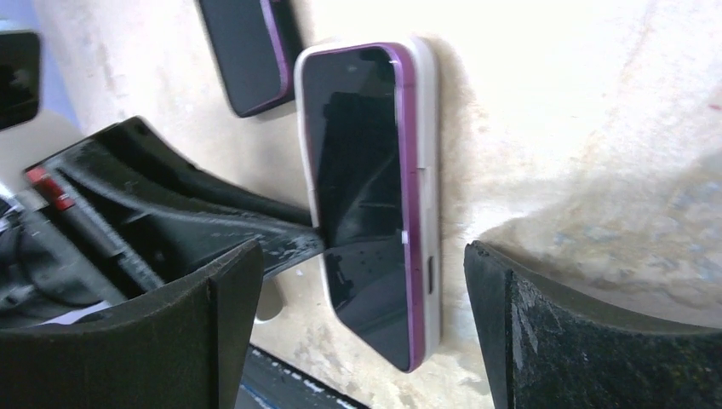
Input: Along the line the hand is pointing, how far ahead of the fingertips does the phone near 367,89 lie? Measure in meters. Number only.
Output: 0.039
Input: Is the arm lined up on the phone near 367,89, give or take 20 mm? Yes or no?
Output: no
